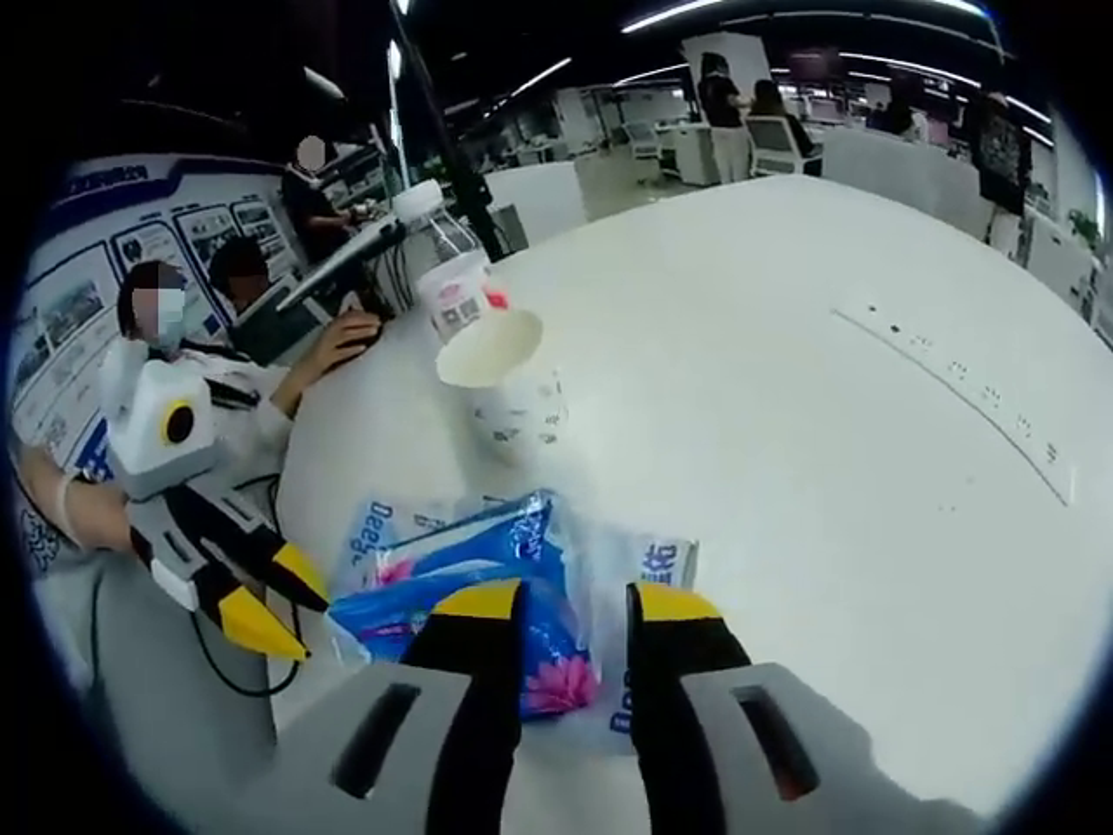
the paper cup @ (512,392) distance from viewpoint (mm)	180
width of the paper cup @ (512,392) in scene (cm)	5
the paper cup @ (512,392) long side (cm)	10
